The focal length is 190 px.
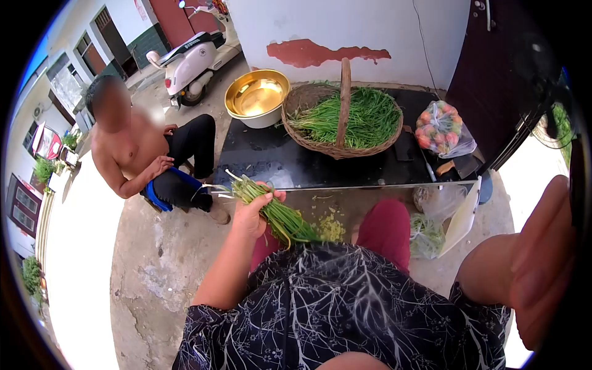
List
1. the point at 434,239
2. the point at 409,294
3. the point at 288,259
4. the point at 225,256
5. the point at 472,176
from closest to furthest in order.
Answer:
the point at 409,294
the point at 225,256
the point at 288,259
the point at 472,176
the point at 434,239

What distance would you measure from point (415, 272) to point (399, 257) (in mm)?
575

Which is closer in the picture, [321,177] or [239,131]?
[321,177]

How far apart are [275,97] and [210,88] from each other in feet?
4.996

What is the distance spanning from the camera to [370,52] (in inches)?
50.48

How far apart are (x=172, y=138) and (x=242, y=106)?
564 millimetres

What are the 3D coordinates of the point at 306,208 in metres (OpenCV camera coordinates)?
(0.066, 0.147, 1.104)

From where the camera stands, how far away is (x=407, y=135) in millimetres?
708

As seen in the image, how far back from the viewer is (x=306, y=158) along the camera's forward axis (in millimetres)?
737

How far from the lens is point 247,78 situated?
0.761 metres

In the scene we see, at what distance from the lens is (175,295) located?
38.11 inches

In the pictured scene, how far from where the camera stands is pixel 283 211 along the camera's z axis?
1.316 ft

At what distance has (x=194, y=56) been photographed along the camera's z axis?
1407 millimetres

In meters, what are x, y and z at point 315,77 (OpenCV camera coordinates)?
(0.191, -0.993, 1.582)

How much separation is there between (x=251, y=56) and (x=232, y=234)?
1631mm

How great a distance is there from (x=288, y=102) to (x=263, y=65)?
1.111 m

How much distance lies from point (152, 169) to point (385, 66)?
1947 mm

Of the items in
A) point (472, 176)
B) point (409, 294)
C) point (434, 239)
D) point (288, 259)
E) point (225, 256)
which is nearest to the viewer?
point (409, 294)

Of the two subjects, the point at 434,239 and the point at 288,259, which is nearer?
the point at 288,259

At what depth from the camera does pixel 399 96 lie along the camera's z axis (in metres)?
1.661

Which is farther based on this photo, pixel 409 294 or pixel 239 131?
pixel 239 131

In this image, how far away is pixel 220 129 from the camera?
5.412 feet

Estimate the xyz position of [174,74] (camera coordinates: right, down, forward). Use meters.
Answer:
(-1.229, -1.102, 1.397)
